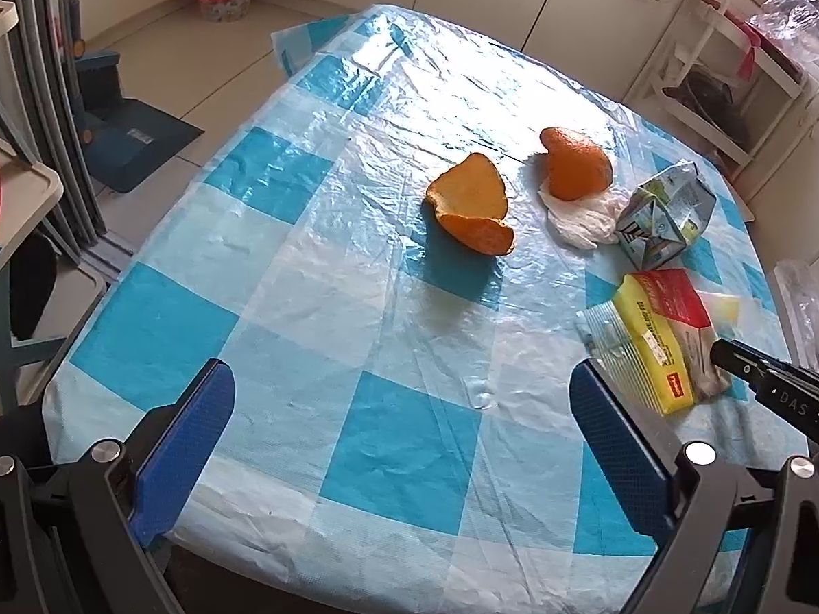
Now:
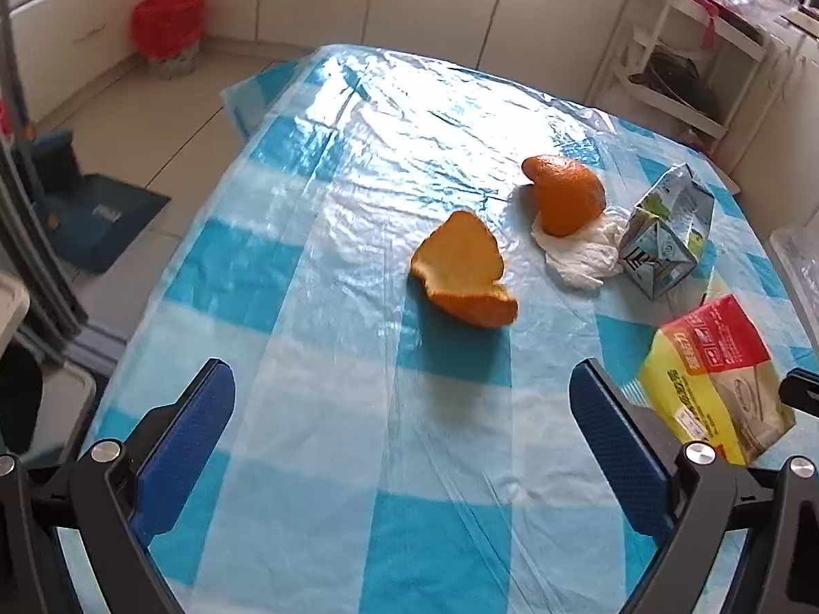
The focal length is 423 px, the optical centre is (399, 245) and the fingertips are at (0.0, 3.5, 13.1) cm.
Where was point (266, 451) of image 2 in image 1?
[271, 320]
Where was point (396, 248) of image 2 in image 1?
[415, 178]
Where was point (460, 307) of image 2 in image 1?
[463, 229]
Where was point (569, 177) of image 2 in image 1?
[581, 149]
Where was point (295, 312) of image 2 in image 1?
[318, 212]
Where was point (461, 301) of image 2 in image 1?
[464, 223]
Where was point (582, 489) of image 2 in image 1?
[549, 416]
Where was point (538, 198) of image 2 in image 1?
[549, 163]
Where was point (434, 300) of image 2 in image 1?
[441, 221]
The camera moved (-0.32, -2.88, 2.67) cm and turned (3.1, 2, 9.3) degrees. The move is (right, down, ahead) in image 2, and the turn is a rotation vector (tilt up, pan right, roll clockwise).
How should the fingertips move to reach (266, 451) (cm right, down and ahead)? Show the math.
In image 1: (271, 320)
Lens distortion: too large to triangulate
Depth ≈ 13.9 cm
Right of the camera ≈ -5.0 cm
Down from the camera ≈ 7.7 cm
From the fingertips = (right, down, depth) - fingertips = (-5.0, 7.7, 13.9) - (0.0, 3.5, 13.1) = (-5.0, 4.2, 0.8) cm
Would the fingertips close on that exact spot? no
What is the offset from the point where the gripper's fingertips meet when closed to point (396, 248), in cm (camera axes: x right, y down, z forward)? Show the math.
In image 1: (415, 178)
Lens distortion: small
With the camera's turn undone = (415, 178) rotated by (-3.1, -2, -9.3) degrees = (391, 201)
Parallax in y = 201 - 248 = -47 px
Pixels from centre = 201 - 245 = -44 px
Depth = (focal length × move down - pixels from centre × move ahead) / parallax = (423 × (-2.88) - (-44) × 2.67) / (-47) = (-1218.24 - (-117.48)) / (-47) = -1100.76 / (-47) = 23.4 cm
Right of the camera = (x - centre x) × depth / focal length = (396 - 399) × 23.4 / 423 = -0.2 cm
Down from the camera = (y - centre y) × depth / focal length = (248 - 245) × 23.4 / 423 = 0.2 cm
From the fingertips = (right, down, depth) - fingertips = (-0.2, 0.2, 23.4) - (0.0, 3.5, 13.1) = (-0.2, -3.3, 10.3) cm
Would the fingertips close on that exact spot? no
